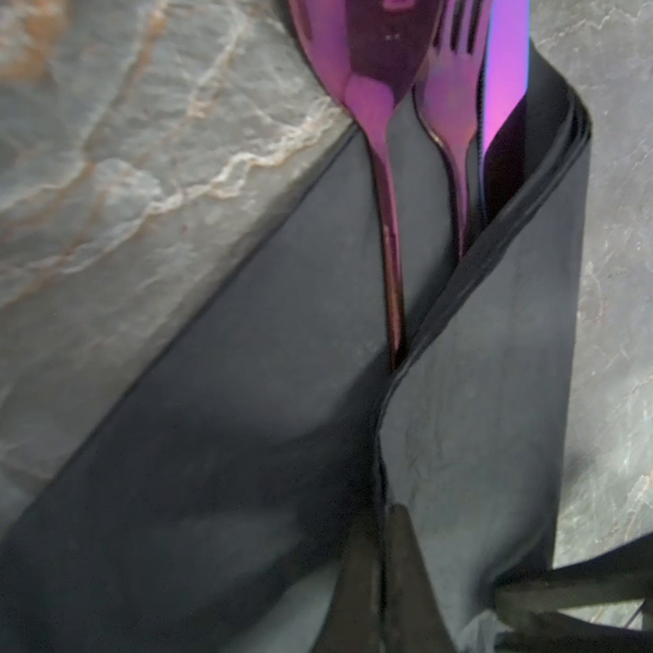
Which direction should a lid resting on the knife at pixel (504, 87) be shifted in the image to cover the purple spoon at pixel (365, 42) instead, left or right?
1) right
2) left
2) left
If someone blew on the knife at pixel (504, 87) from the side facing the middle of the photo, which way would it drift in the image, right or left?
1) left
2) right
2) right
